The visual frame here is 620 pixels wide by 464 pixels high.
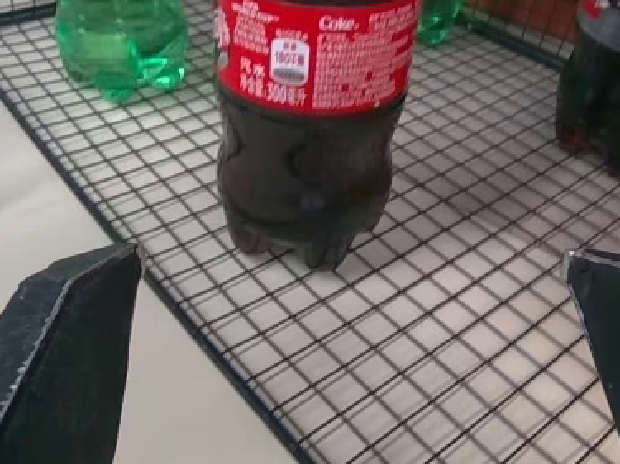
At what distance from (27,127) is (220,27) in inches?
5.61

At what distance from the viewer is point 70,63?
12.22 inches

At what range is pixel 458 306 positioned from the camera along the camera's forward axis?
0.755 feet

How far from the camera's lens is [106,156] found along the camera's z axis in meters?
0.280

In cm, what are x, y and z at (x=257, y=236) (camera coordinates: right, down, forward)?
(-1.8, 0.2, 22.7)

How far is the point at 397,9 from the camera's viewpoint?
7.05 inches

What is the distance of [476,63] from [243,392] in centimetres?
24.8

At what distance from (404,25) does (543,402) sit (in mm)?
121

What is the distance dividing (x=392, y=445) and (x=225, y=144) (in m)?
0.108

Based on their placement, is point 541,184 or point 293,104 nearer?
point 293,104

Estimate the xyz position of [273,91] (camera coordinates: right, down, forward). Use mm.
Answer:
(-11, -41, 188)

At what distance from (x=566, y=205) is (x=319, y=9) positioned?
155mm

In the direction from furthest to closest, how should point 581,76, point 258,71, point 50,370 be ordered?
point 581,76, point 258,71, point 50,370

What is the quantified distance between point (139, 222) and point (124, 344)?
6.42 inches

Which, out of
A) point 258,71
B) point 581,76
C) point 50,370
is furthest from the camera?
point 581,76

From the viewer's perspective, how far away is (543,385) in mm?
207

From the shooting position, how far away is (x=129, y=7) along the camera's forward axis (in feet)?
0.938

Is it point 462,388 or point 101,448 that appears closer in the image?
point 101,448

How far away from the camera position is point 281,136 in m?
0.198

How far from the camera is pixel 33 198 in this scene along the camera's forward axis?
0.843ft

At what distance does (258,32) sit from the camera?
17.9 cm

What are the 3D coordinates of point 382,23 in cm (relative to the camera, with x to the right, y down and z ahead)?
(2.0, -5.8, 17.8)

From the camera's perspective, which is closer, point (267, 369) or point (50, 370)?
point (50, 370)
